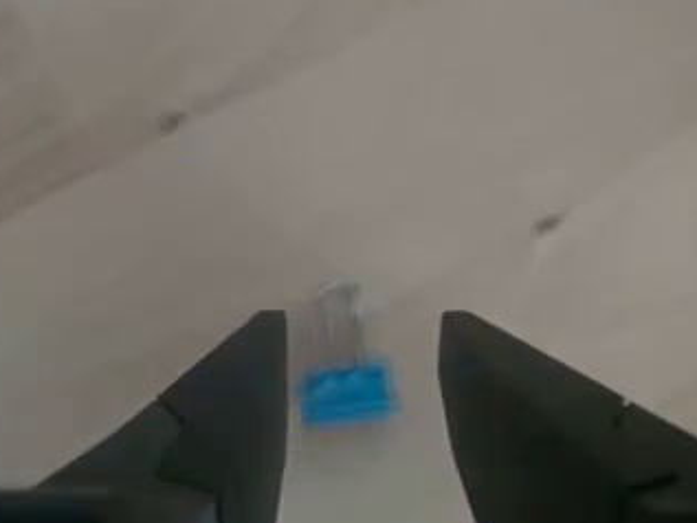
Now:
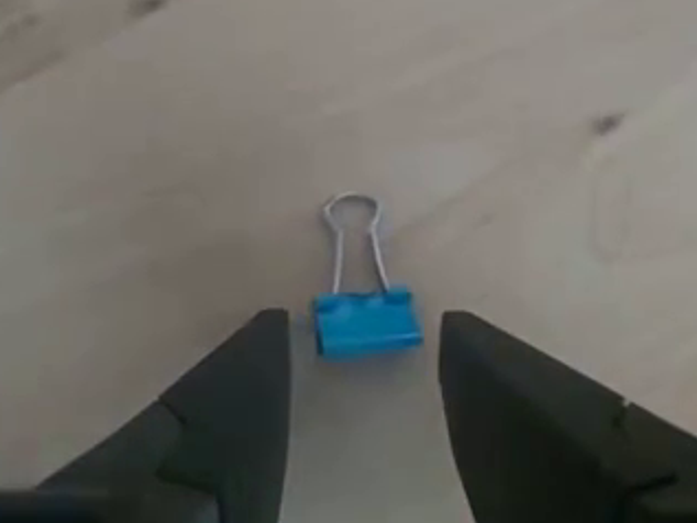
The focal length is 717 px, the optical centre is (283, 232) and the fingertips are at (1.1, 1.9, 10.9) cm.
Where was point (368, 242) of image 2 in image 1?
[351, 324]
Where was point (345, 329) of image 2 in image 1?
[331, 399]
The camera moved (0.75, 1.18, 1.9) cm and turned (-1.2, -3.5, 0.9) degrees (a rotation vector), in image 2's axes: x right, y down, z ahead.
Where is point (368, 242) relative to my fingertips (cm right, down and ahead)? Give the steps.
Match in image 1: (351, 324)
Lens distortion: small
Corrected for the turn = (351, 324) rotated by (1.2, 3.5, -0.9) degrees = (397, 308)
Disparity in y = 308 - 242 = 66 px
Pixels from centre = 308 - 232 = 76 px
Depth = (focal length × move down - pixels from centre × move ahead) / disparity = (717 × 1.18 - 76 × 1.9) / 66 = (846.06 - 144.4) / 66 = 701.66 / 66 = 10.6 cm
Right of the camera = (x - centre x) × depth / focal length = (368 - 283) × 10.6 / 717 = 1.3 cm
Down from the camera = (y - centre y) × depth / focal length = (242 - 232) × 10.6 / 717 = 0.1 cm
From the fingertips = (right, down, depth) - fingertips = (1.3, 0.1, 10.6) - (1.1, 1.9, 10.9) = (0.2, -1.8, -0.3) cm
Between the fingers? maybe
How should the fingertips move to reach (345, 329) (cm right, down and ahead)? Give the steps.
Match in image 1: (331, 399)
Lens distortion: small
Corrected for the turn = (331, 399) rotated by (1.2, 3.5, -0.9) degrees = (377, 383)
Disparity in y = 383 - 329 = 54 px
Pixels from centre = 383 - 232 = 151 px
Depth = (focal length × move down - pixels from centre × move ahead) / disparity = (717 × 1.18 - 151 × 1.9) / 54 = (846.06 - 286.9) / 54 = 559.16 / 54 = 10.4 cm
Right of the camera = (x - centre x) × depth / focal length = (345 - 283) × 10.4 / 717 = 0.9 cm
Down from the camera = (y - centre y) × depth / focal length = (329 - 232) × 10.4 / 717 = 1.4 cm
From the fingertips = (right, down, depth) - fingertips = (0.9, 1.4, 10.4) - (1.1, 1.9, 10.9) = (-0.2, -0.5, -0.5) cm
Between the fingers? yes
